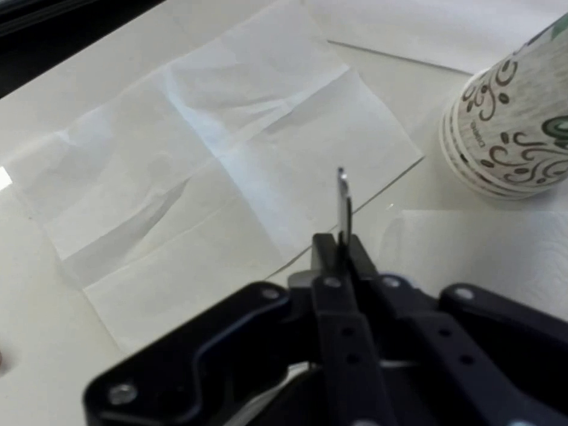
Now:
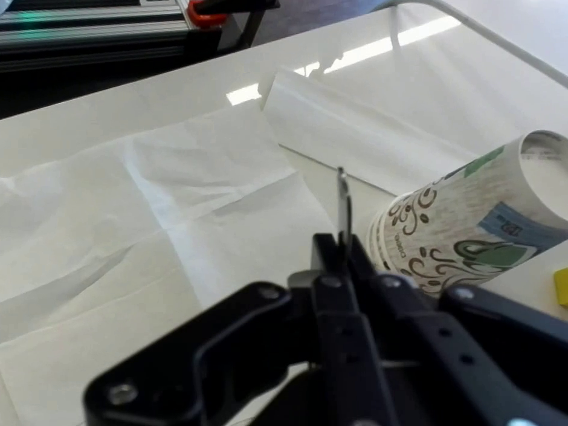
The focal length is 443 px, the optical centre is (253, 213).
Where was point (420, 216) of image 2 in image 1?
[499, 96]
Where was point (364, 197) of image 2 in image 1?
[433, 85]
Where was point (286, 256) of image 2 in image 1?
[348, 164]
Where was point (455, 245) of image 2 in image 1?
[544, 124]
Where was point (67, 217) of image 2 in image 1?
[123, 160]
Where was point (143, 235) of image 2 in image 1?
[198, 166]
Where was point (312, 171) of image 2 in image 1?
[368, 64]
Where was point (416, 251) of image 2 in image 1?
[497, 138]
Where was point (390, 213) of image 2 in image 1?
[464, 97]
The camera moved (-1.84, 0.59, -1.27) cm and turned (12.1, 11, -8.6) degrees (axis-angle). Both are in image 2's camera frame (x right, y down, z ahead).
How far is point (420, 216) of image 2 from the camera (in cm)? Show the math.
Match in image 1: (499, 96)
Lens distortion: small
Without the rotation = (499, 96) rotated by (-12.1, -11, 8.6) degrees = (399, 225)
Disparity in x = 399 - 420 = -21 px
Pixels from centre = 399 - 253 = 146 px
Depth = (focal length * move right - pixels from centre * move ahead) / disparity = (443 * (-1.84) - 146 * (-1.27)) / (-21) = (-815.12 - (-185.42)) / (-21) = -629.7 / (-21) = 30.0 cm
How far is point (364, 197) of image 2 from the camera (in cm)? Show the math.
Match in image 1: (433, 85)
Lens distortion: small
Without the rotation = (433, 85) rotated by (-12.1, -11, 8.6) degrees = (345, 206)
Disparity in x = 345 - 364 = -19 px
Pixels from centre = 345 - 253 = 92 px
Depth = (focal length * move right - pixels from centre * move ahead) / disparity = (443 * (-1.84) - 92 * (-1.27)) / (-19) = (-815.12 - (-116.84)) / (-19) = -698.28 / (-19) = 36.8 cm
